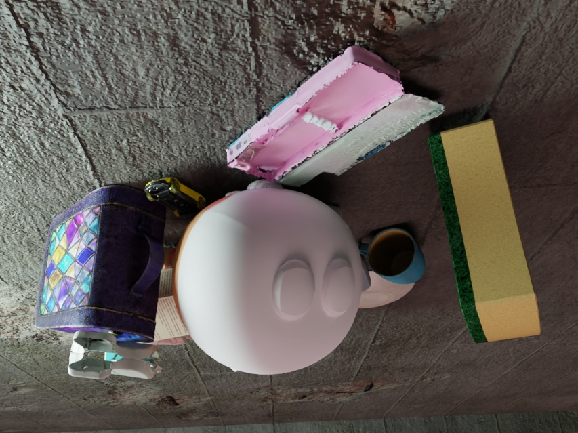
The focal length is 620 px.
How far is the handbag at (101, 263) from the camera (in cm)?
91.0
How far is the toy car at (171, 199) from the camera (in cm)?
87.8
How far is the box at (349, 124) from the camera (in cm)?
74.7
